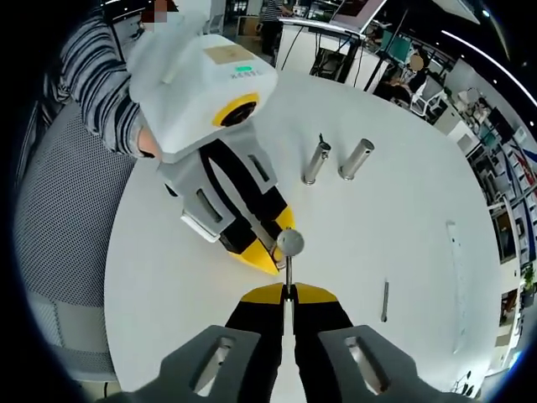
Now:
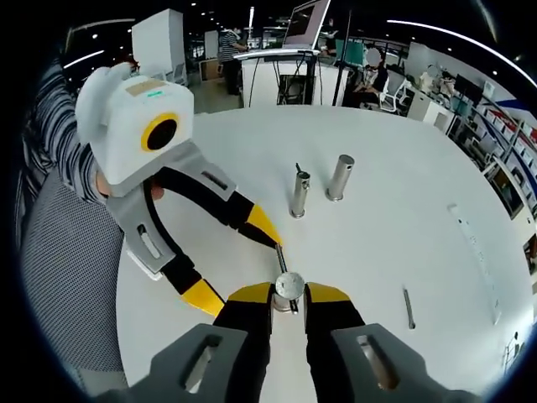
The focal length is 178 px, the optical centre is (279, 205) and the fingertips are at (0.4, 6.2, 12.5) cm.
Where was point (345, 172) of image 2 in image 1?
[362, 155]
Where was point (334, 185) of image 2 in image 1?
[349, 164]
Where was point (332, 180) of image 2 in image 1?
[348, 160]
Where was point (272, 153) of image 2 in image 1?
[298, 118]
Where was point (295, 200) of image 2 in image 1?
[310, 167]
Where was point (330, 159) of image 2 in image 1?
[350, 140]
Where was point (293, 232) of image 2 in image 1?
[301, 197]
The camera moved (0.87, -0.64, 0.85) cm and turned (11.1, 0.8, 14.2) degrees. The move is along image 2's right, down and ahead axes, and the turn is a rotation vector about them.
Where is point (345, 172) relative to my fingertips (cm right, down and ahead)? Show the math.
Match in image 1: (362, 155)
Lens distortion: too large to triangulate
Depth by eye: about 19.7 cm
Right of the camera: about 7.8 cm
Down from the camera: about -3.9 cm
Offset = (right, down, depth) - fingertips = (7.8, -3.9, 19.7) - (0.4, 6.2, 12.5) = (7.4, -10.1, 7.2) cm
Between the fingers? no
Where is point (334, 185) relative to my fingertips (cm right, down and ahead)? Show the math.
Match in image 1: (349, 164)
Lens distortion: small
With the camera's turn undone = (349, 164) rotated by (-11.1, -0.8, -14.2) degrees = (336, 184)
Parallax in x = 336 - 334 = 2 px, too small to triangulate
Depth by eye: about 22.0 cm
Right of the camera: about 7.1 cm
Down from the camera: about -2.6 cm
Offset = (right, down, depth) - fingertips = (7.1, -2.6, 22.0) - (0.4, 6.2, 12.5) = (6.7, -8.8, 9.5) cm
Between the fingers? no
